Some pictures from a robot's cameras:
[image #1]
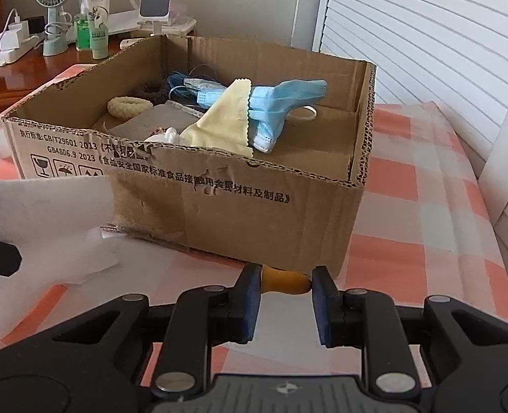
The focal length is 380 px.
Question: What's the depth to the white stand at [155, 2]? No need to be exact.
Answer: The white stand at [155, 2] sits about 26 inches away.

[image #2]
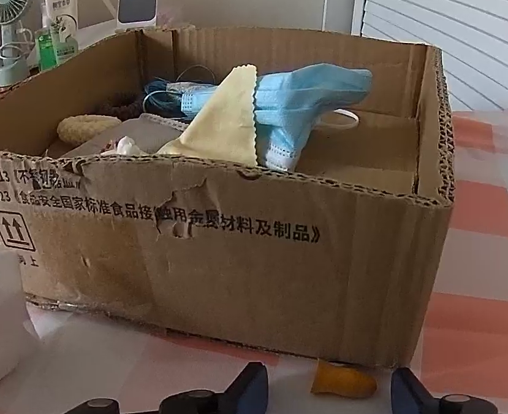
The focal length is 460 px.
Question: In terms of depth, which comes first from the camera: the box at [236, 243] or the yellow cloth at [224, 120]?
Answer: Looks like the box.

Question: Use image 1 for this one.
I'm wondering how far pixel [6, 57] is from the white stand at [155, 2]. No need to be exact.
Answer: I'd say 14 inches.

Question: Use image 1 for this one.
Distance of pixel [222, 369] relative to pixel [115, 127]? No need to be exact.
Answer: approx 8 inches

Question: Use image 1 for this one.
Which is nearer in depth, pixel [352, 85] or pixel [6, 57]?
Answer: That would be pixel [352, 85].

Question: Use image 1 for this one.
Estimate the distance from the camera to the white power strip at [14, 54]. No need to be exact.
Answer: 26 inches from the camera.

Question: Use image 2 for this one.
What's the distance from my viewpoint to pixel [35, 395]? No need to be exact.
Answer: Close to 6 inches.

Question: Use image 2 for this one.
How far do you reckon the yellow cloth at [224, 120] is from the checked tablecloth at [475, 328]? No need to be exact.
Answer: I'd say 6 inches.

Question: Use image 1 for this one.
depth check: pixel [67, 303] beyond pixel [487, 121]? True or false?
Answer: False.

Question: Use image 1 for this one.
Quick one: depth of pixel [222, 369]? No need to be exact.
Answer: 7 inches, roughly.

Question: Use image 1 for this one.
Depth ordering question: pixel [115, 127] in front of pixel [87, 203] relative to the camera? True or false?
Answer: False.

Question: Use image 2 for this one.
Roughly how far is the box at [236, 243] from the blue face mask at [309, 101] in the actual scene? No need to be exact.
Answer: Somewhere around 5 inches.

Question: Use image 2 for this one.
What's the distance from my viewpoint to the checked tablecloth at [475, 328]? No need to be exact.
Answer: It's about 7 inches away.

